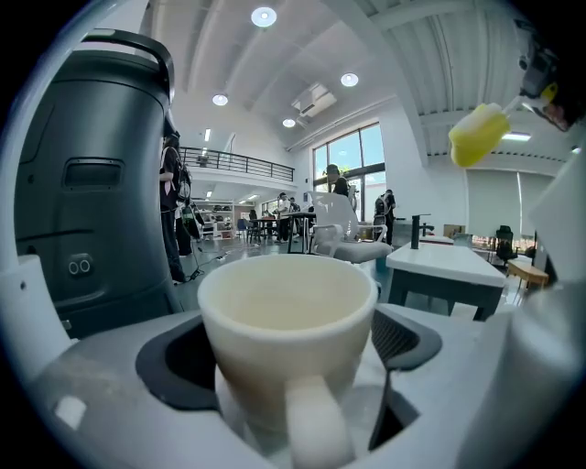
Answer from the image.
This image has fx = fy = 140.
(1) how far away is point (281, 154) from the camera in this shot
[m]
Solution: 5.68 meters.
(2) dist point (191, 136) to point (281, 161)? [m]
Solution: 3.77 meters.
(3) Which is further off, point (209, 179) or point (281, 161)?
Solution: Point (281, 161).
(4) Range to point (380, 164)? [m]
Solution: 3.73 meters.
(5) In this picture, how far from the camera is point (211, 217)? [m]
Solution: 4.56 meters.
